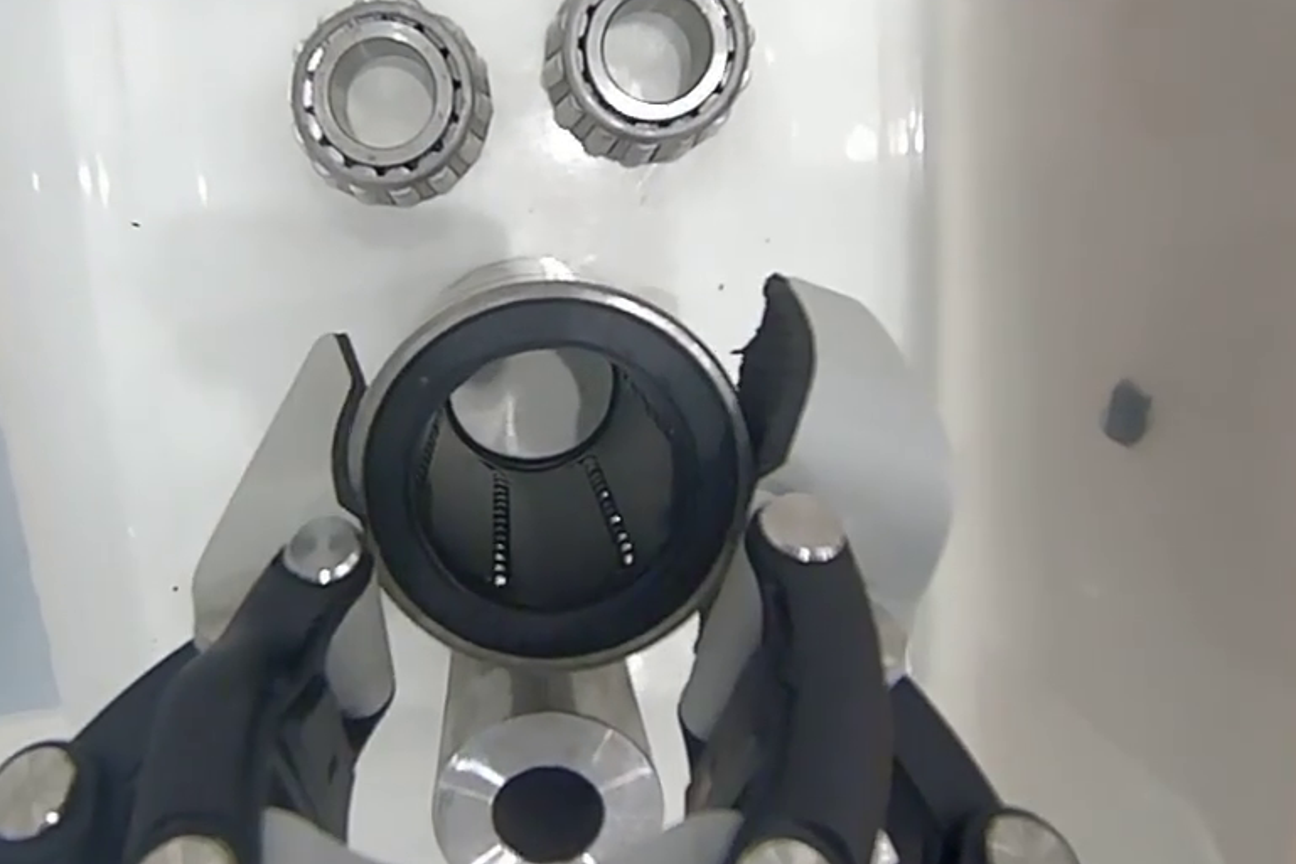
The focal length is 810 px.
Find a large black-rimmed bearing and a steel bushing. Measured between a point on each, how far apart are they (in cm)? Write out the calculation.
Large black-rimmed bearing: pixel (465, 566), depth ~ 10.8 cm
Steel bushing: pixel (646, 48), depth ~ 15.3 cm
Difference in the image plane ~ 9.2 cm
Depth difference = 15.3 - 10.8 = 4.5 cm
Straight-line distance = sqrt(difference in the image plane**2 + depth difference**2) = sqrt(9.2**2 + 4.5**2) = 10.2 cm
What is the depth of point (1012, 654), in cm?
15.0
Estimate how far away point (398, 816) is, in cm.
18.4
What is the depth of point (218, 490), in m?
0.171
